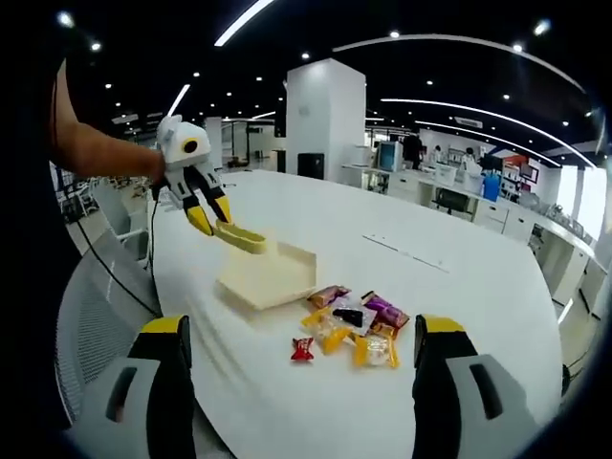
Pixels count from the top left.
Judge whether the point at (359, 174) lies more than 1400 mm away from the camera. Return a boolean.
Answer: True
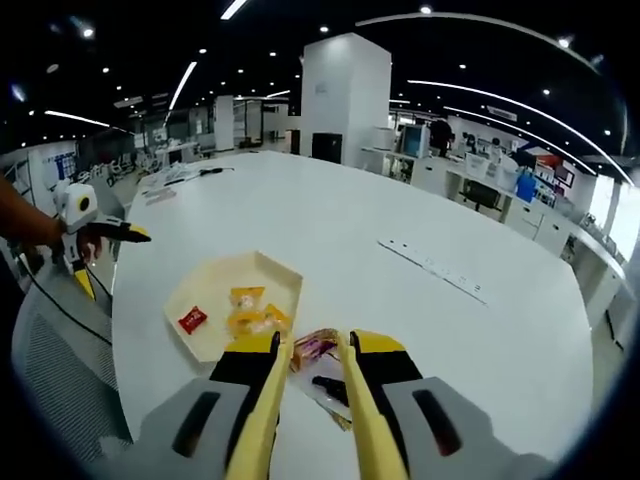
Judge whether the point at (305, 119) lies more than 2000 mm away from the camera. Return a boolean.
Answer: True
